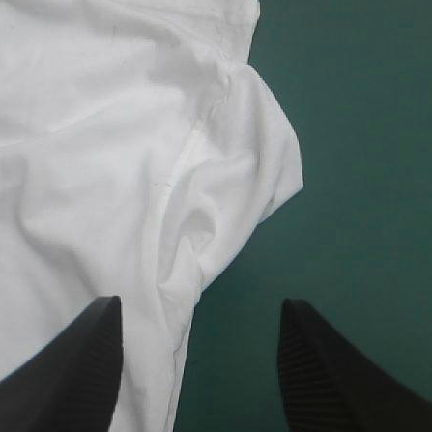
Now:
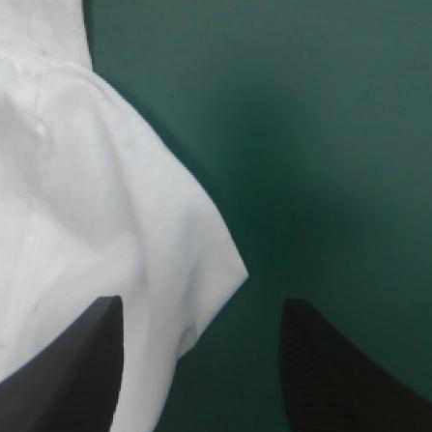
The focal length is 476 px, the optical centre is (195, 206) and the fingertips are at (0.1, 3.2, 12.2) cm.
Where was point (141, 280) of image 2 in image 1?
[249, 173]
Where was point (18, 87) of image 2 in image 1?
[221, 60]
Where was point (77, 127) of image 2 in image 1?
[241, 87]
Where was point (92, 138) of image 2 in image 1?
[245, 94]
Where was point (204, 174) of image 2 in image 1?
[294, 126]
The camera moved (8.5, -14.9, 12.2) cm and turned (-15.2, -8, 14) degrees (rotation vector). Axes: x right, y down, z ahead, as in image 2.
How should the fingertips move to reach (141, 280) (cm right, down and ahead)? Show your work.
Match in image 1: (249, 173)
Lens distortion: small
Corrected for the turn = (249, 173) rotated by (15.2, 8, -14) degrees = (296, 17)
Disparity in y = 17 - 280 = -263 px
Pixels from centre = 17 - 206 = -189 px
Depth = (focal length * move down - pixels from centre * move ahead) / disparity = (476 * (-14.9) - (-189) * 12.2) / (-263) = (-7092.4 - (-2305.8)) / (-263) = -4786.6 / (-263) = 18.2 cm
Right of the camera = (x - centre x) * depth / focal length = (141 - 195) * 18.2 / 476 = -2.1 cm
Down from the camera = (y - centre y) * depth / focal length = (280 - 206) * 18.2 / 476 = 2.8 cm
Offset = (right, down, depth) - fingertips = (-2.1, 2.8, 18.2) - (0.1, 3.2, 12.2) = (-2.2, -0.4, 6.0) cm
Would the fingertips close on that exact spot? no
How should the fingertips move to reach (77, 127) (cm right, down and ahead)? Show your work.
Match in image 1: (241, 87)
Lens distortion: small
Corrected for the turn = (241, 87) rotated by (15.2, 8, -14) degrees = (267, -81)
Disparity in y = -81 - 127 = -208 px
Pixels from centre = -81 - 206 = -287 px
Depth = (focal length * move down - pixels from centre * move ahead) / disparity = (476 * (-14.9) - (-287) * 12.2) / (-208) = (-7092.4 - (-3501.4)) / (-208) = -3591 / (-208) = 17.3 cm
Right of the camera = (x - centre x) * depth / focal length = (77 - 195) * 17.3 / 476 = -4.3 cm
Down from the camera = (y - centre y) * depth / focal length = (127 - 206) * 17.3 / 476 = -2.9 cm
Offset = (right, down, depth) - fingertips = (-4.3, -2.9, 17.3) - (0.1, 3.2, 12.2) = (-4.4, -6.1, 5.1) cm
Would the fingertips close on that exact spot? no
